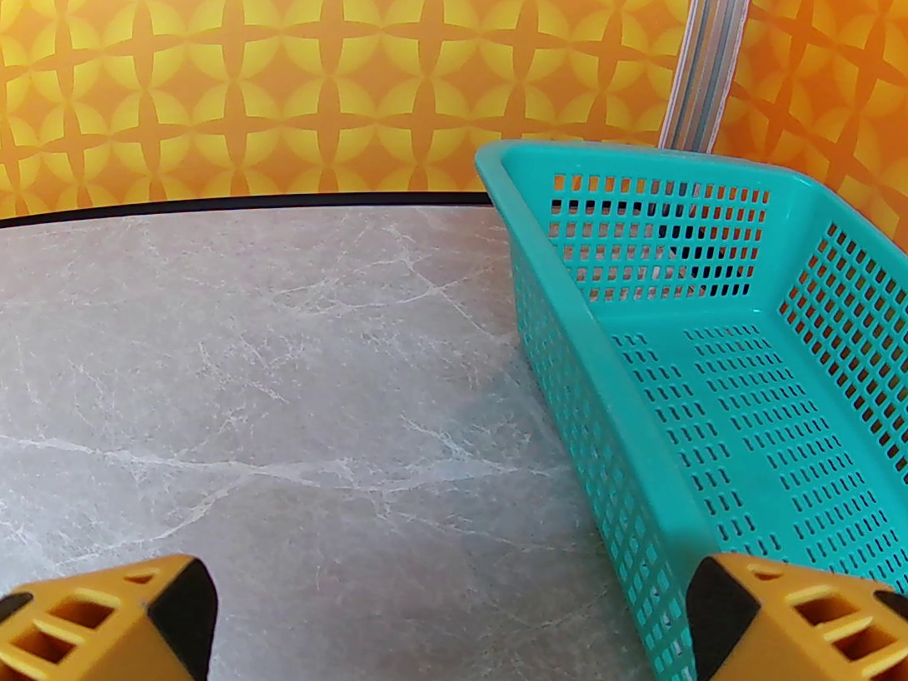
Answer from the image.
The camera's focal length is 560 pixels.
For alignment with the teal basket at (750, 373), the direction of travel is right.
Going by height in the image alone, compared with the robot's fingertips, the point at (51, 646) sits lower.
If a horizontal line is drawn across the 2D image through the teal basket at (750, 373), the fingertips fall below it.
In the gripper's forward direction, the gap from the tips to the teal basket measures 18.6 centimetres.
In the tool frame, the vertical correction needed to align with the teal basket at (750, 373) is 9.2 centimetres down.
